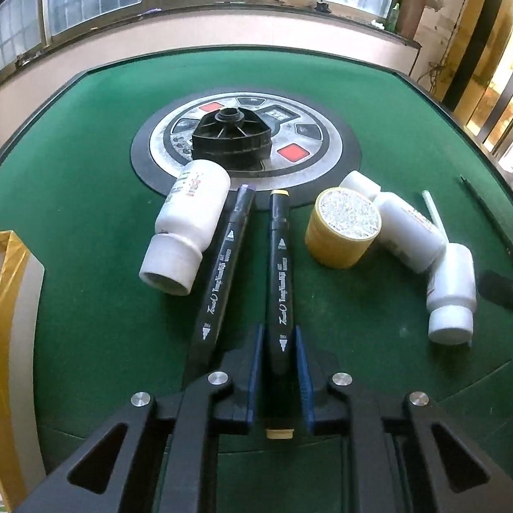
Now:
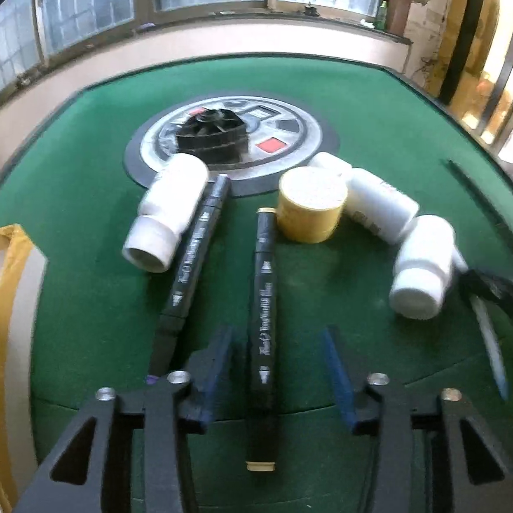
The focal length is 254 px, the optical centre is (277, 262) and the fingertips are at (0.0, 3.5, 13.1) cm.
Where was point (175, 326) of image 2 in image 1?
[203, 360]
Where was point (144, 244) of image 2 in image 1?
[164, 268]
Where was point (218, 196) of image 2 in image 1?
[242, 211]
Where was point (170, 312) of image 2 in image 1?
[198, 345]
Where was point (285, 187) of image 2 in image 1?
[321, 211]
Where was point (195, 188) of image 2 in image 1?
[218, 201]
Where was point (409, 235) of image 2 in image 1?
[439, 266]
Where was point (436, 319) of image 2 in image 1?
[462, 345]
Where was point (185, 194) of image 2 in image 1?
[208, 209]
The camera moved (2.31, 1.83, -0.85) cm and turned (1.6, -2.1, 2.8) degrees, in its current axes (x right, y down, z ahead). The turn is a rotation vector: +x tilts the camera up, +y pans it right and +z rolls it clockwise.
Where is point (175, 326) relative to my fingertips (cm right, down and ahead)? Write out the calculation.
In image 1: (203, 360)
Lens distortion: large, but it mostly cancels out here
With the camera's turn undone = (203, 360) rotated by (-1.6, 2.1, -2.8) degrees = (217, 371)
Shift in y = 371 - 326 = 45 px
Pixels from centre = 371 - 262 = 109 px
Depth = (focal length * move down - pixels from centre * move ahead) / shift = (254 * 1.83 - 109 * (-0.85)) / 45 = (464.82 - (-92.65)) / 45 = 557.47 / 45 = 12.4 cm
Right of the camera: about -5.4 cm
Down from the camera: about 3.4 cm
From the fingertips = (right, down, depth) - fingertips = (-5.4, 3.4, 12.4) - (0.0, 3.5, 13.1) = (-5.4, -0.1, -0.7) cm
Between the fingers? no
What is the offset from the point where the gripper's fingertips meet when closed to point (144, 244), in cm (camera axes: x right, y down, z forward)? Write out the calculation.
In image 1: (164, 268)
Lens distortion: large, but it mostly cancels out here
With the camera's turn undone = (164, 268) rotated by (-1.6, 2.1, -2.8) degrees = (175, 280)
Shift in y = 280 - 244 = 36 px
Pixels from centre = 280 - 262 = 18 px
Depth = (focal length * move down - pixels from centre * move ahead) / shift = (254 * 1.83 - 18 * (-0.85)) / 36 = (464.82 - (-15.3)) / 36 = 480.12 / 36 = 13.3 cm
Right of the camera: about -7.8 cm
Down from the camera: about -1.0 cm
From the fingertips = (right, down, depth) - fingertips = (-7.8, -1.0, 13.3) - (0.0, 3.5, 13.1) = (-7.8, -4.5, 0.2) cm
Between the fingers? no
